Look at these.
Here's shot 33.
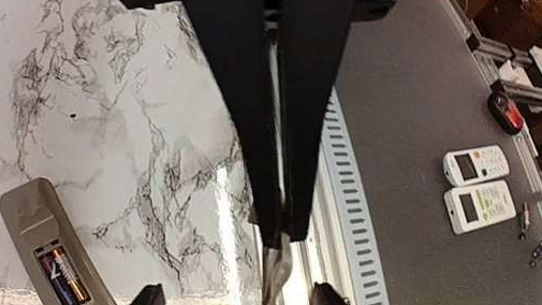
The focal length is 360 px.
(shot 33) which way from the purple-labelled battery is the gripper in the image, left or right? Right
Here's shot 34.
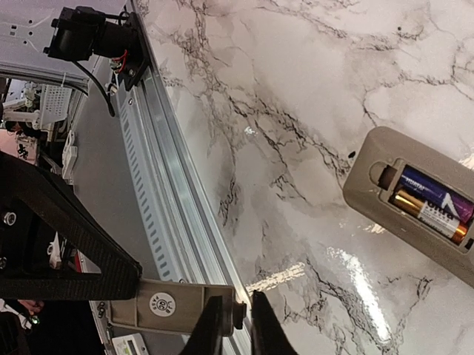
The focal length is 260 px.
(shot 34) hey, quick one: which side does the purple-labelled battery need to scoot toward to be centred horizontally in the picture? Left
